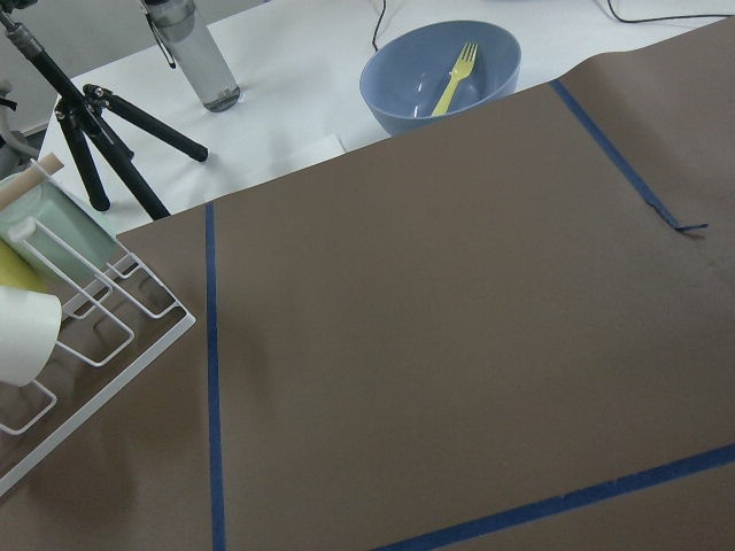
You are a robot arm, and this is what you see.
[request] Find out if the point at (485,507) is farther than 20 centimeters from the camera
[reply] yes
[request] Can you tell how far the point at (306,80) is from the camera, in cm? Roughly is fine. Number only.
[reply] 82
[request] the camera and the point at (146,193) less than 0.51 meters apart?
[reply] no
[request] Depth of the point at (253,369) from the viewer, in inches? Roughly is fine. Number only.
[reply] 18
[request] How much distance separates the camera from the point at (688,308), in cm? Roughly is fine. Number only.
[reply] 37
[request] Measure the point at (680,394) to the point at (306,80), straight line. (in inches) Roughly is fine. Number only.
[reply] 27
